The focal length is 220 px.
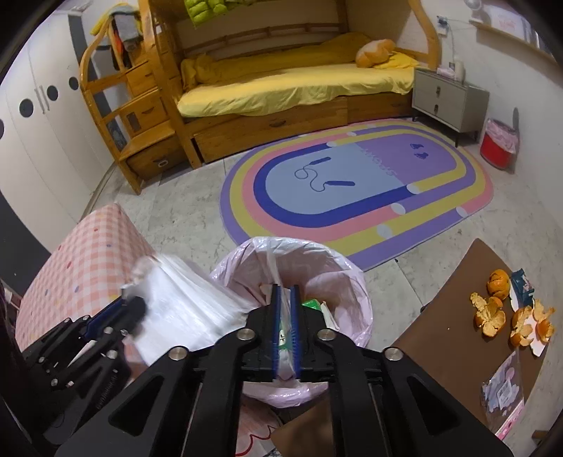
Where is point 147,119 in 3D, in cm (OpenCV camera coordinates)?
(-92.7, -81.4, 109.0)

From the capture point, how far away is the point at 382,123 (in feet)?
3.895

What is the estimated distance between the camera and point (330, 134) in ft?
3.797

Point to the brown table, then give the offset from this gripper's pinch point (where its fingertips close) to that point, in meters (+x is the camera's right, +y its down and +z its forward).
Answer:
[439, 333], offset (0.204, 0.089, 0.083)

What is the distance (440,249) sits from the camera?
601 millimetres

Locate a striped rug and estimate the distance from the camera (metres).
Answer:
[355, 183], 0.855 metres

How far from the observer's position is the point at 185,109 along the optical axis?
2.910ft

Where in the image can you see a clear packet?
[503,390]

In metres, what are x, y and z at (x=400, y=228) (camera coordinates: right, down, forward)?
(0.405, -0.036, 0.680)

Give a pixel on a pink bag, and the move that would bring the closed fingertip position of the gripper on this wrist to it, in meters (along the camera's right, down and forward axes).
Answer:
(348, 281), offset (0.099, 0.030, 0.198)

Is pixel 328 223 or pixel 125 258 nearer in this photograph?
pixel 125 258

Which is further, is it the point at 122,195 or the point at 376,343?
the point at 122,195

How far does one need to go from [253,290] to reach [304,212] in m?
0.440

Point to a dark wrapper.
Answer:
[524,285]

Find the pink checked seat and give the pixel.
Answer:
(81, 266)

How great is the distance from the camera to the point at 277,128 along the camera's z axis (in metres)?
1.126

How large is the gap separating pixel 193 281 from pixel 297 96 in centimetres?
115.4

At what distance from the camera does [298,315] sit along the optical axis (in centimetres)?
9.2

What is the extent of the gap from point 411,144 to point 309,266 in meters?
1.090

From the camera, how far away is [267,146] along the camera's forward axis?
116.5 centimetres

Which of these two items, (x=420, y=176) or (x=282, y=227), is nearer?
(x=282, y=227)

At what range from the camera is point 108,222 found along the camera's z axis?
327 millimetres

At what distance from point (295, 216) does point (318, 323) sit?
0.716 metres
